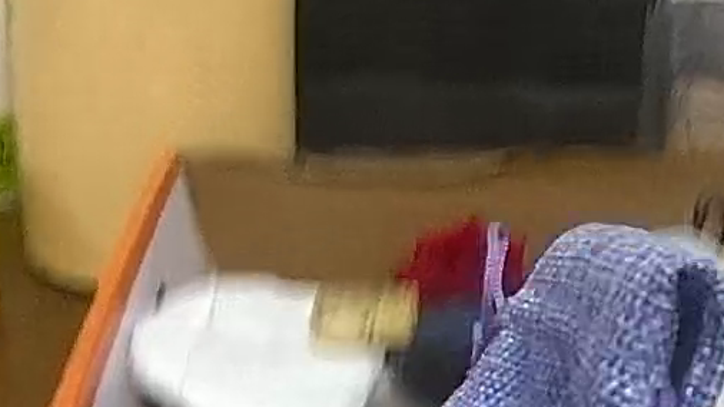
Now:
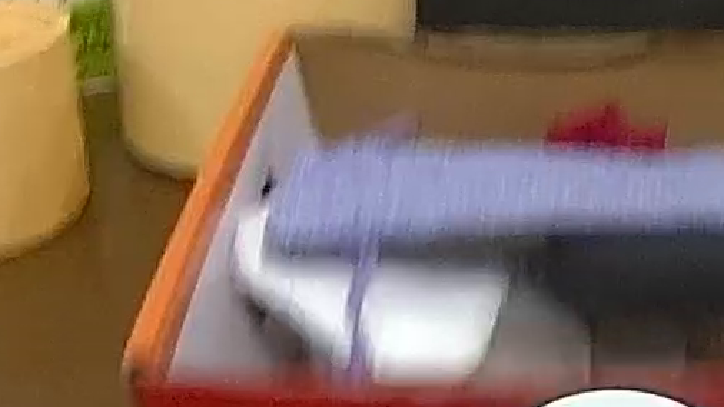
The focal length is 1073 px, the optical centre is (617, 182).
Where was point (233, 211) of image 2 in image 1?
[131, 318]
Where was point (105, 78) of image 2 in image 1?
[7, 195]
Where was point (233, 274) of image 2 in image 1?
[131, 375]
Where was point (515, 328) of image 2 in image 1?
out of view
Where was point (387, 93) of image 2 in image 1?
[265, 212]
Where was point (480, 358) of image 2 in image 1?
out of view
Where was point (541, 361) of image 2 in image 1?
out of view
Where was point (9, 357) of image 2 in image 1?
out of view
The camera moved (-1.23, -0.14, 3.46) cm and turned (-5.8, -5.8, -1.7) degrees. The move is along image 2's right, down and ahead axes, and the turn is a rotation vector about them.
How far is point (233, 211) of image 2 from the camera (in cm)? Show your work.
Same point in image 1: (131, 318)
Lens distortion: too large to triangulate
Estimated depth ≈ 28.6 cm
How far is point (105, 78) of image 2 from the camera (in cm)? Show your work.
Same point in image 1: (7, 195)
Lens distortion: too large to triangulate
Estimated depth ≈ 52.0 cm
